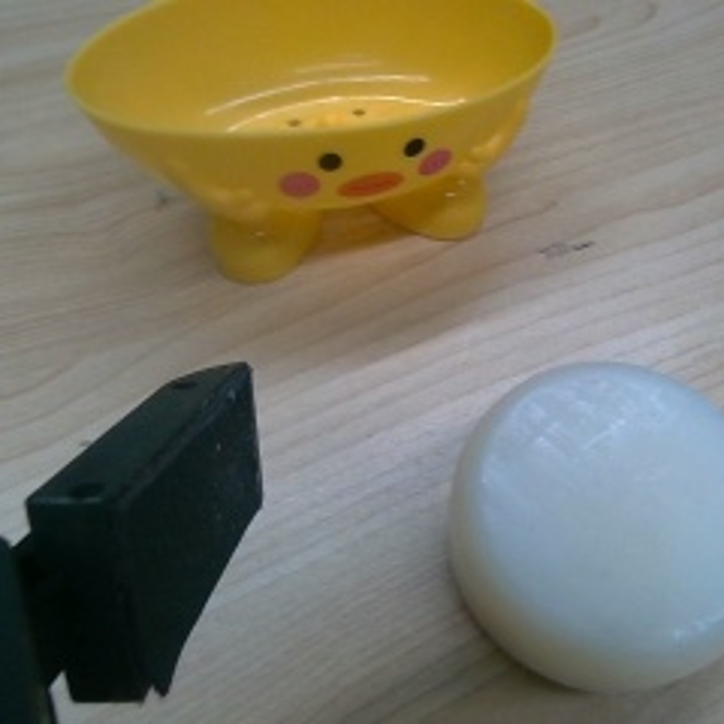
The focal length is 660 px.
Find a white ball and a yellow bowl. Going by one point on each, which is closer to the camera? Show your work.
White ball: pixel (616, 520), depth ≈ 12.6 cm
Yellow bowl: pixel (303, 107), depth ≈ 20.3 cm
Comparison: 12.6 < 20.3
Closer to the camera: white ball
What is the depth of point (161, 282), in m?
0.193
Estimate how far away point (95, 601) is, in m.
0.063
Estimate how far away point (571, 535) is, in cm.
12.4
